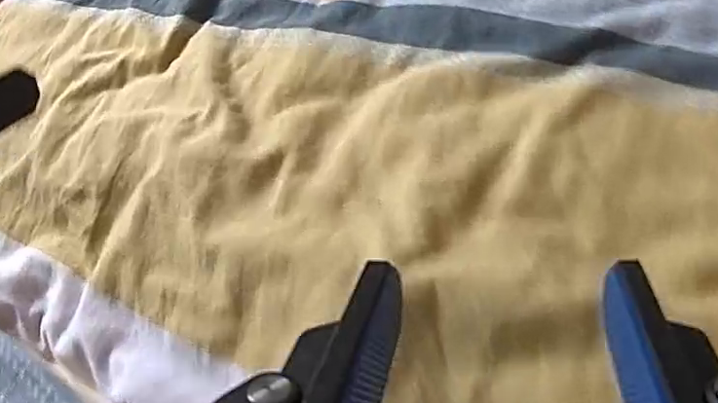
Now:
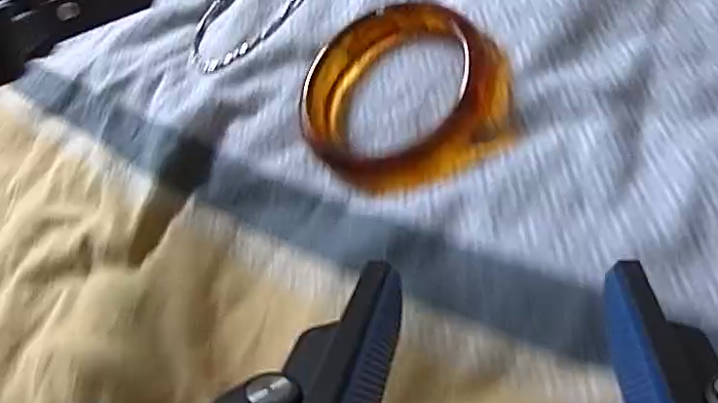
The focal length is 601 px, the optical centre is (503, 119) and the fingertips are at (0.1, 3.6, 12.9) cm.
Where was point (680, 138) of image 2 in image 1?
out of view
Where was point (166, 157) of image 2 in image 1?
[188, 1]
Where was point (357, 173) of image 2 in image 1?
out of view
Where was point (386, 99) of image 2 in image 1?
out of view
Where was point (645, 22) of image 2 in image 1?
out of view
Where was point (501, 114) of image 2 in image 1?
out of view
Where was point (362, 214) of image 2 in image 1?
[325, 5]
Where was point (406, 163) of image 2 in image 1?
out of view
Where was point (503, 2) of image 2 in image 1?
out of view
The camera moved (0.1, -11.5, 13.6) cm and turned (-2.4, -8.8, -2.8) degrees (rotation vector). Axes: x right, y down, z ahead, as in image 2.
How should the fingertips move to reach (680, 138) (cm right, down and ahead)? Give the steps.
Same point in image 1: out of view, so can't triangulate
Estimated depth ≈ 18.7 cm
Right of the camera ≈ 5.7 cm
Down from the camera ≈ 0.6 cm
From the fingertips = (right, down, depth) - fingertips = (5.7, 0.6, 18.7) - (0.1, 3.6, 12.9) = (5.6, -3.0, 5.8) cm
Would the fingertips close on that exact spot? no
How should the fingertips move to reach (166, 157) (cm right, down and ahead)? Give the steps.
Same point in image 1: (188, 1)
Lens distortion: too large to triangulate
Estimated depth ≈ 23.4 cm
Right of the camera ≈ -14.9 cm
Down from the camera ≈ 1.7 cm
From the fingertips = (right, down, depth) - fingertips = (-14.9, 1.7, 23.4) - (0.1, 3.6, 12.9) = (-15.0, -1.9, 10.5) cm
Would the fingertips close on that exact spot? no
